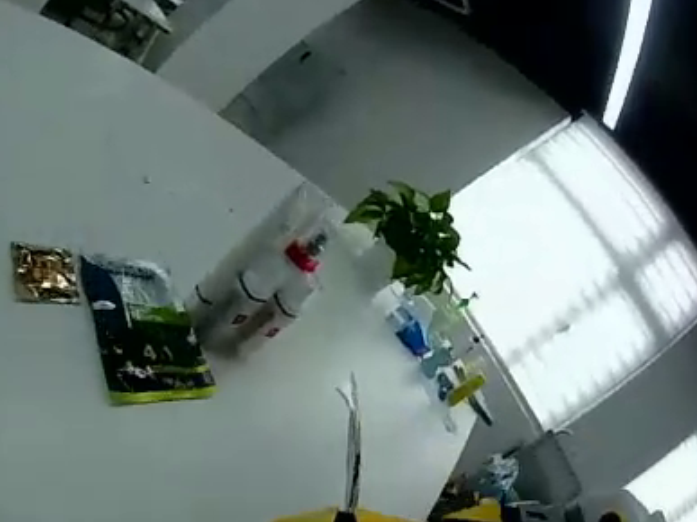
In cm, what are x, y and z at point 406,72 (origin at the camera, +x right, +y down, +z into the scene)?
(47.7, -161.0, 291.3)

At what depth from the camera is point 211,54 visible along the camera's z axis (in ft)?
7.512

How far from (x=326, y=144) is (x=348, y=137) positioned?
7.34 inches

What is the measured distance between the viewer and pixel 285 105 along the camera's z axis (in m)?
3.239

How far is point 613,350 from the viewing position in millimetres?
2048

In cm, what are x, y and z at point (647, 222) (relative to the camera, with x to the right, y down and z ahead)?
(211.6, -40.2, 210.1)

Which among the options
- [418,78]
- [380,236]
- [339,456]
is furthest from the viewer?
[418,78]

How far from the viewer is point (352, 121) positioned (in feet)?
9.799

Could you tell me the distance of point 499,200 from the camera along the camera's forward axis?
2.522 m

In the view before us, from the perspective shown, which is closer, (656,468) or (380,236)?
(380,236)

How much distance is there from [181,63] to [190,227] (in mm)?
2375

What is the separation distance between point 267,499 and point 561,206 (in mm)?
2671

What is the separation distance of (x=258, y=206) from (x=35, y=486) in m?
0.714

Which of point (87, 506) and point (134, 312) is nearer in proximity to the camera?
point (87, 506)

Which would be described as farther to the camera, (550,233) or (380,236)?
(550,233)

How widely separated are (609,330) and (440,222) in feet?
5.814

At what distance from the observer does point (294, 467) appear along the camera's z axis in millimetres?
338

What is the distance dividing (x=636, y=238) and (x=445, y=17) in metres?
2.456

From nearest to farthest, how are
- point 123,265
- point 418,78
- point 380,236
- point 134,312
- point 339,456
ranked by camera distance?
point 134,312 < point 123,265 < point 339,456 < point 380,236 < point 418,78

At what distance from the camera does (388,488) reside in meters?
0.447

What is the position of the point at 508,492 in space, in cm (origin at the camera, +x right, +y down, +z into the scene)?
(70.9, 95.9, 130.7)

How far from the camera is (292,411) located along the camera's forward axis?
1.330 ft

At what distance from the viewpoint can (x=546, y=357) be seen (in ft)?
7.243
